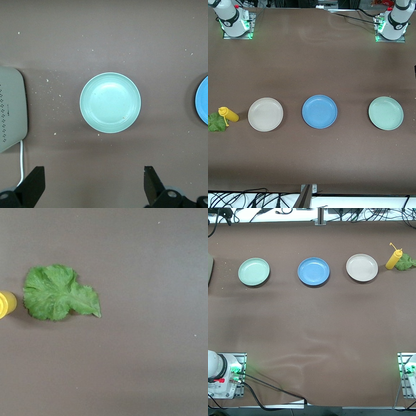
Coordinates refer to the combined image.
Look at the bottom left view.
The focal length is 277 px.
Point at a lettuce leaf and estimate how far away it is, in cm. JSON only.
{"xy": [58, 293], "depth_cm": 56.6}
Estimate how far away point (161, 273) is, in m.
0.576
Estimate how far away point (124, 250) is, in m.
0.566
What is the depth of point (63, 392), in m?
0.612
